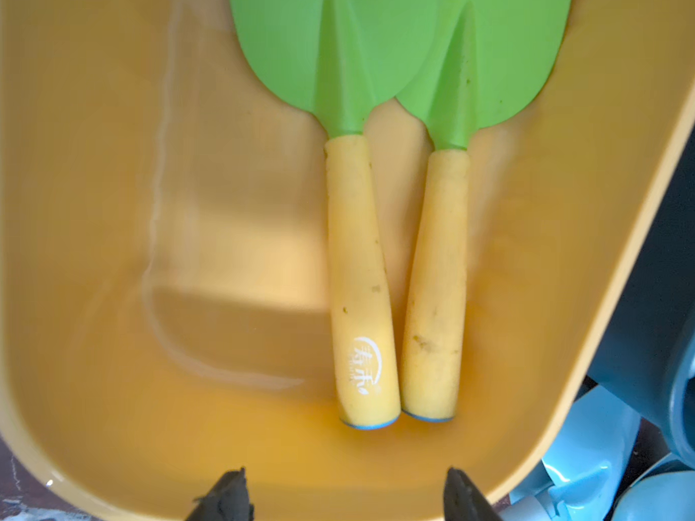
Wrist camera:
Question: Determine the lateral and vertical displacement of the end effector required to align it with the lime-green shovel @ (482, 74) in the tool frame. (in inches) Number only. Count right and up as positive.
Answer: (2.1, 3.9)

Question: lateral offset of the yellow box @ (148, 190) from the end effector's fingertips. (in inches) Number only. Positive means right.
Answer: -2.8

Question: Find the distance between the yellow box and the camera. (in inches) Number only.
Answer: 4.9

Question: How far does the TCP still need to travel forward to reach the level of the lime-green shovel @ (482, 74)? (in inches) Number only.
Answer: 3.7

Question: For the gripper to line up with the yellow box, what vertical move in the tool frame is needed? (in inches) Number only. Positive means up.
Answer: 2.5

